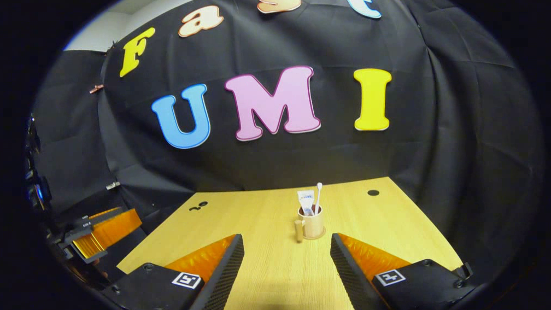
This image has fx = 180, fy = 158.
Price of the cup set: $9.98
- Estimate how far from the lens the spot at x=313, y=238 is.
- 49.0 cm
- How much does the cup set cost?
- $9.98
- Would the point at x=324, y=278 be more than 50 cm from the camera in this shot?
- No
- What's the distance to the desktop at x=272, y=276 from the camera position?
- 35.3 cm
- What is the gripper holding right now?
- Nothing
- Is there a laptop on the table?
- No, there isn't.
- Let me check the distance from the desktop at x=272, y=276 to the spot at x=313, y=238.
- 19.8 cm
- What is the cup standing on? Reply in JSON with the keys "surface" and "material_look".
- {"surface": "table", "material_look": "light wood"}
